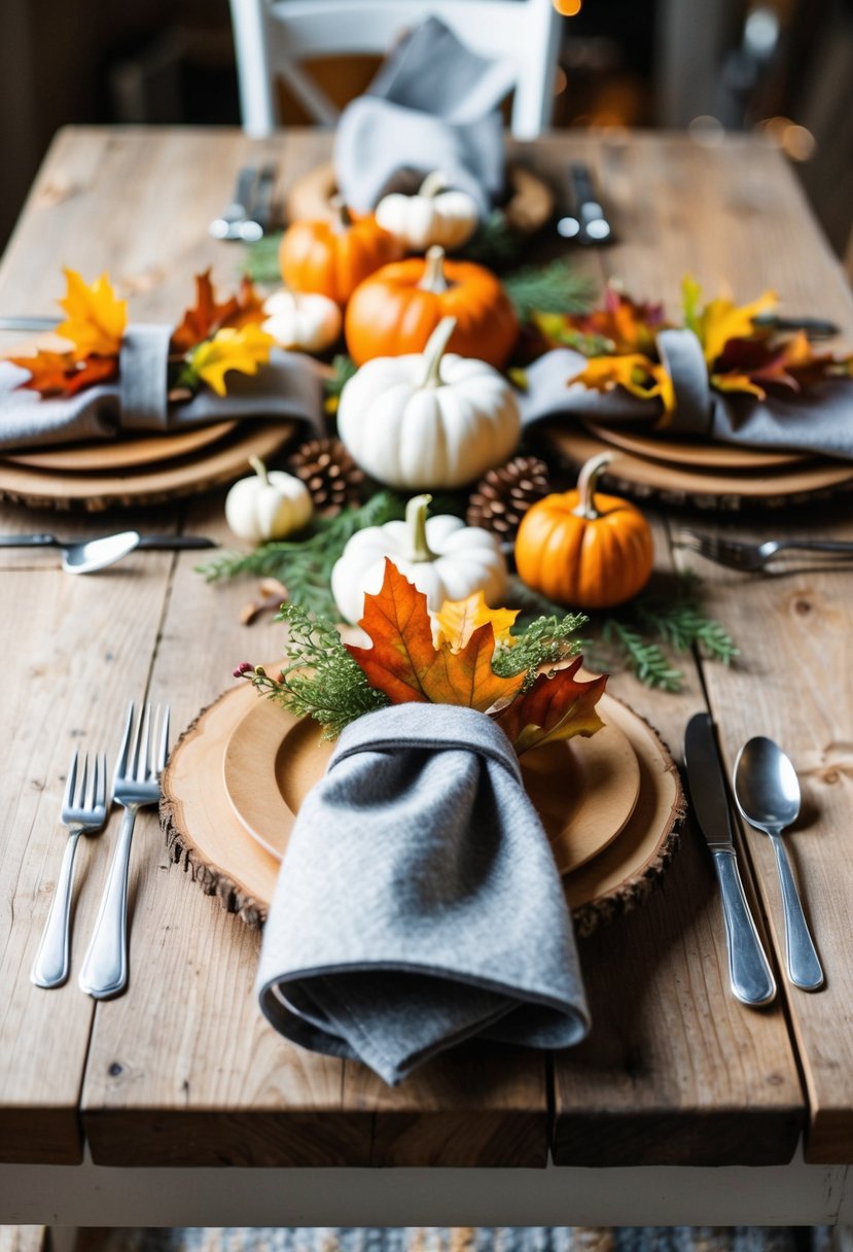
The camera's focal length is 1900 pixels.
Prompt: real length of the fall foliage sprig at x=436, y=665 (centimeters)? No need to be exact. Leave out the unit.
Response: 22

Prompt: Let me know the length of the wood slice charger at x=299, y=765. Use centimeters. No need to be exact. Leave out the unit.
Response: 31

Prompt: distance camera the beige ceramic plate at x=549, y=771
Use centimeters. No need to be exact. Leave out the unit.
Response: 120

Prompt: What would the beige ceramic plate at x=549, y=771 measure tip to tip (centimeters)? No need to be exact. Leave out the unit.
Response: 26

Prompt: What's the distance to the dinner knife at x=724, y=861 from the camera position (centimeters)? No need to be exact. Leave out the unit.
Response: 117

